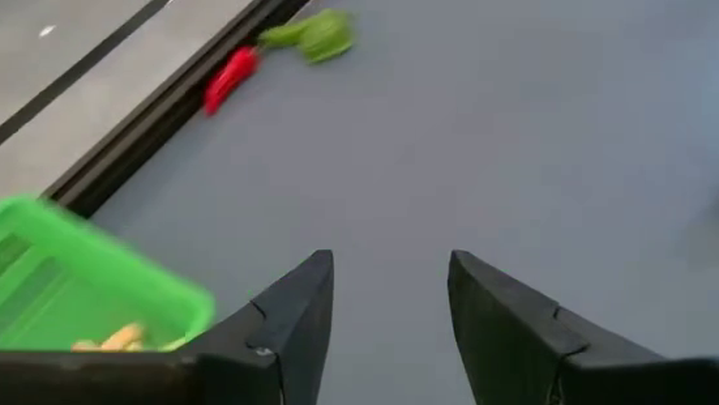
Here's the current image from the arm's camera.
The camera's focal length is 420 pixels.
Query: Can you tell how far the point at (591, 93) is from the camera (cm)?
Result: I'd say 27.7 cm.
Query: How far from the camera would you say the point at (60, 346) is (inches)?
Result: 8.2 in, roughly.
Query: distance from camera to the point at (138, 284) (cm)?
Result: Roughly 19.0 cm.
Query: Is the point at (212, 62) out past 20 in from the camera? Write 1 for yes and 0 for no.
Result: 0
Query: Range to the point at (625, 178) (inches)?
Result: It's about 9.7 in away.
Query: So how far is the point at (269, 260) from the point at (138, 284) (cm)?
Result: It comes to 6.6 cm.
